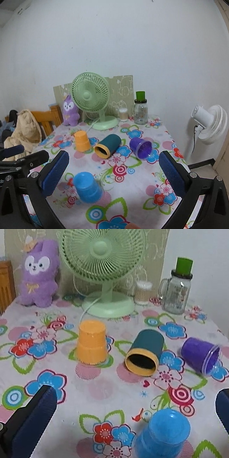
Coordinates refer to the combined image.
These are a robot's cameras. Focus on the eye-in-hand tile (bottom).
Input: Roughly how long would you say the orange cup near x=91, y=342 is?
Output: 96 millimeters
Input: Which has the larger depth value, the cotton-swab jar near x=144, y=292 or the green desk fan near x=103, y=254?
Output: the cotton-swab jar
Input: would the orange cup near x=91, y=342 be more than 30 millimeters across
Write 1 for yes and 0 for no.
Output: 1
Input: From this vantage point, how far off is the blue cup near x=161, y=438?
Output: 198 millimeters
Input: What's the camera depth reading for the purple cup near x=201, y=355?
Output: 387 millimeters
